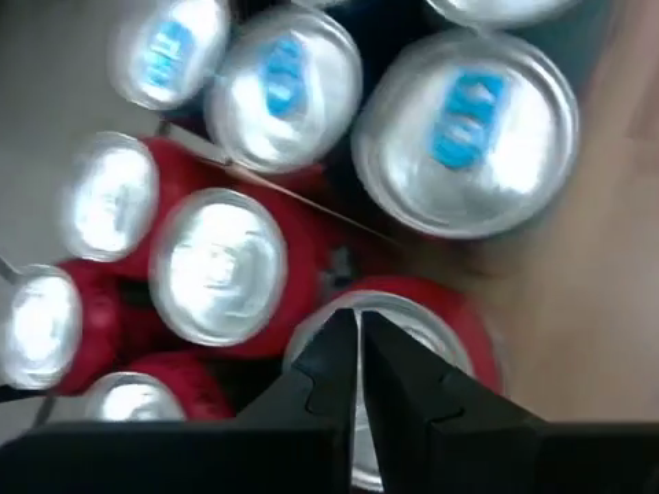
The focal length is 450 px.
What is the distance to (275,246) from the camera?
14.5 cm

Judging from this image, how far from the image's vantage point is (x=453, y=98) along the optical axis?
113 mm

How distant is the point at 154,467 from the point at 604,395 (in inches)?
10.76

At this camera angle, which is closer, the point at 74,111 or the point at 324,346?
the point at 324,346

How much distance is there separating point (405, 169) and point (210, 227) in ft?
0.25

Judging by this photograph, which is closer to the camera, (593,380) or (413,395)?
(413,395)

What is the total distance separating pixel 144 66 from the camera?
6.42 inches

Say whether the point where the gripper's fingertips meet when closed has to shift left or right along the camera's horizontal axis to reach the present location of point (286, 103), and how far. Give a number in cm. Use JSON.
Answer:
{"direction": "left", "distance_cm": 2.0}

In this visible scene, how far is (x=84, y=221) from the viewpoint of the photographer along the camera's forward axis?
0.19 meters

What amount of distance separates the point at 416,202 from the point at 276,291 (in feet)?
0.18

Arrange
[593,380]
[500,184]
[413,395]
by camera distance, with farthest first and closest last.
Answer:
1. [593,380]
2. [500,184]
3. [413,395]

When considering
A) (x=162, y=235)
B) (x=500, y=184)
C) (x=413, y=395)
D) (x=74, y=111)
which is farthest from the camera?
(x=74, y=111)

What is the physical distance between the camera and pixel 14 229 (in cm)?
190.7

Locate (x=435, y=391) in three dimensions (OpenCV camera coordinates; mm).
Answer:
(16, 21, 66)

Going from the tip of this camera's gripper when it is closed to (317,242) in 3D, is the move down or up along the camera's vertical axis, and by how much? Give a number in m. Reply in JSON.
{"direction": "up", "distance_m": 0.022}

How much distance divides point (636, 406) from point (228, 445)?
0.899 feet

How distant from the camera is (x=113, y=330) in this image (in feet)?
0.62

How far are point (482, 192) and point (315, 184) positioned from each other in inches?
2.29

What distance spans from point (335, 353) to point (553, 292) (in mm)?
222

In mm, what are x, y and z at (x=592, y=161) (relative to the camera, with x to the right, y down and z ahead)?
(152, -50, 260)

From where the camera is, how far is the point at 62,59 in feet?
6.22

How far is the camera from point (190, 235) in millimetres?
160

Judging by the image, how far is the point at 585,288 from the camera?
254mm

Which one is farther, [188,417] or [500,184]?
[188,417]

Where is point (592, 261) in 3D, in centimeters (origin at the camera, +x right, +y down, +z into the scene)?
(14.9, 0.8, 25.4)

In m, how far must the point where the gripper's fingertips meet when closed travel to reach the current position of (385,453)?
0.03

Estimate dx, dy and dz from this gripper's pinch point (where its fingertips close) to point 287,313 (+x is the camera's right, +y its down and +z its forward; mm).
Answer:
(-21, 2, 36)
